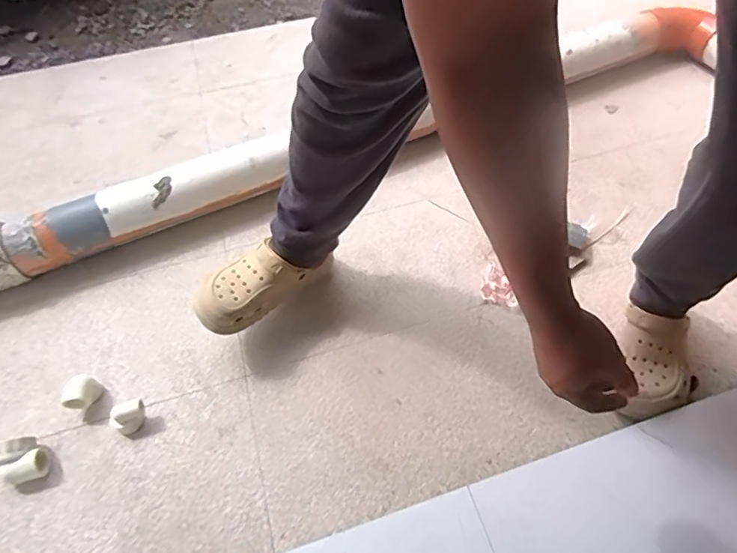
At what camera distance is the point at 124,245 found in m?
1.10

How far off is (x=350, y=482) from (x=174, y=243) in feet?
2.07

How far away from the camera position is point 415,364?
89.3 centimetres

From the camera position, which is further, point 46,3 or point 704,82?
point 46,3

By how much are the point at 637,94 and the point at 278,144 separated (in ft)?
3.03

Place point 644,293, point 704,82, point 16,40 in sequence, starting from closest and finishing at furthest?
point 644,293 < point 704,82 < point 16,40

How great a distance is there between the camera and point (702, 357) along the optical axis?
2.811 feet

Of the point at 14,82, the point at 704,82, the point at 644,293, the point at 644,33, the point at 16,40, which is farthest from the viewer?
the point at 16,40

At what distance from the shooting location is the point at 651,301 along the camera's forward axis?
0.80 m

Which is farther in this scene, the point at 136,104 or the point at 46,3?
the point at 46,3

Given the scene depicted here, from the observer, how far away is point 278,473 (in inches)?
31.81

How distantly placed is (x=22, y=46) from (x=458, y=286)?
74.46 inches

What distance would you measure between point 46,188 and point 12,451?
2.150ft

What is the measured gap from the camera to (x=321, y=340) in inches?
37.03

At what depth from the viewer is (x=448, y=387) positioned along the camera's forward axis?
2.833ft

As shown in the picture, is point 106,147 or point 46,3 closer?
point 106,147

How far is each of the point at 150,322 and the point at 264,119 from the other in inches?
23.56

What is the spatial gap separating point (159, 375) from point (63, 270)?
0.35 meters

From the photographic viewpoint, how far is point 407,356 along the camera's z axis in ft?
2.96

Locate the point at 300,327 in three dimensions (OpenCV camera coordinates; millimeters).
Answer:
(-125, 96, 967)

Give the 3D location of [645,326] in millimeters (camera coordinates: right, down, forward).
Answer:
(447, 81, 797)

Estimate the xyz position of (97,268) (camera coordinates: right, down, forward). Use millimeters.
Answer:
(-549, -16, 1081)

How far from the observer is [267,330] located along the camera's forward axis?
969 mm
